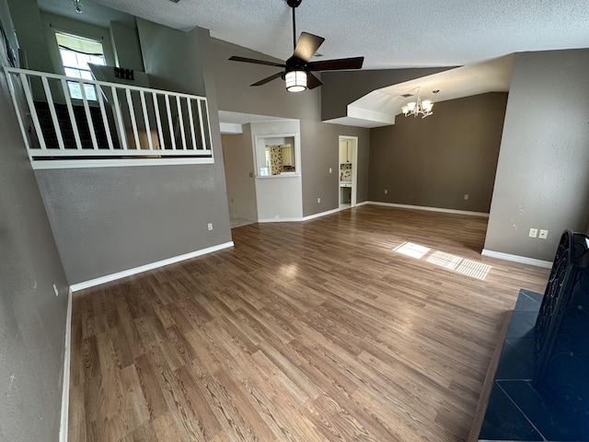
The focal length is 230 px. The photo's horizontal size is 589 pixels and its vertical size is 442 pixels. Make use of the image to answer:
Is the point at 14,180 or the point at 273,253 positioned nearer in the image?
the point at 14,180

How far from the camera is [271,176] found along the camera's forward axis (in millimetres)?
5262

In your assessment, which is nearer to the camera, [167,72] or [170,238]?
[170,238]

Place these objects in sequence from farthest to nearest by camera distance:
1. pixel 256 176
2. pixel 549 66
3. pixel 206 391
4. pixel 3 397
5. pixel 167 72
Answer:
1. pixel 256 176
2. pixel 167 72
3. pixel 549 66
4. pixel 206 391
5. pixel 3 397

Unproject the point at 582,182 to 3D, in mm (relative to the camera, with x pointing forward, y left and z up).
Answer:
(2650, -3340, 443)

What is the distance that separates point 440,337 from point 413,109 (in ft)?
15.2

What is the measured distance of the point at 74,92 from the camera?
5367 millimetres

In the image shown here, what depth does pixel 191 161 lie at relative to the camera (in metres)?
3.35

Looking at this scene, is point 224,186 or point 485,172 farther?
point 485,172

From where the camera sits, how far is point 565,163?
2695 millimetres

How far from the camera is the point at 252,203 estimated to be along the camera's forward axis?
5.61m

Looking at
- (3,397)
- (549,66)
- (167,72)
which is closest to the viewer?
(3,397)

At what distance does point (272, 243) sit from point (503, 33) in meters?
3.88

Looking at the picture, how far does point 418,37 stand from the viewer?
2660mm

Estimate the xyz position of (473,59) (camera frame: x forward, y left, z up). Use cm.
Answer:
(314, -246, 222)

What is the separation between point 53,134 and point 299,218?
4548 millimetres

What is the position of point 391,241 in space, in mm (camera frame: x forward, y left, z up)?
(4043, -1720, -367)

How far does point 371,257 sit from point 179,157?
11.0ft

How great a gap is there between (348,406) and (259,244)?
297cm

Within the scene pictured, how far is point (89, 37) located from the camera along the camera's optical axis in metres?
5.14

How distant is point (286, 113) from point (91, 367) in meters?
4.74

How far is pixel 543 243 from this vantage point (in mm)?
2967

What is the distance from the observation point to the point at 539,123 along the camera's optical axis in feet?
9.05
